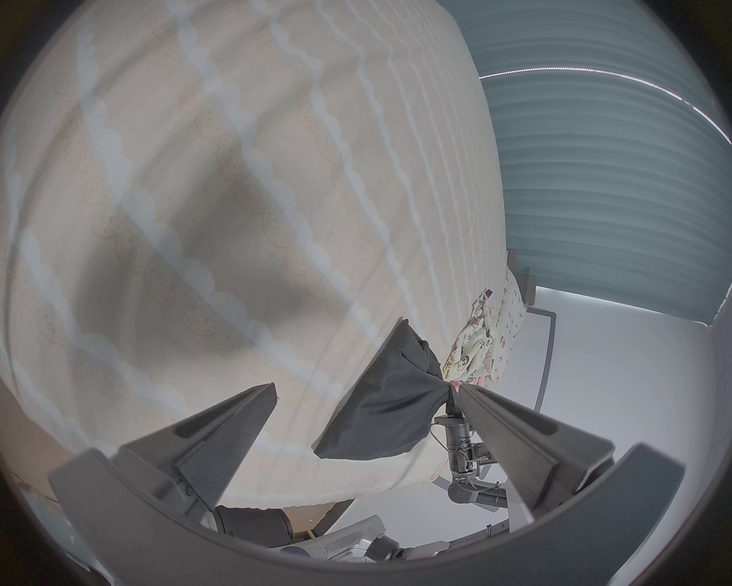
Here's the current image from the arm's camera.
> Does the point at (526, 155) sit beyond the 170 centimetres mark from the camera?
No.
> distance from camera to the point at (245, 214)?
10.8 centimetres.
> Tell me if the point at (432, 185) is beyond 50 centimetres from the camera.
No.
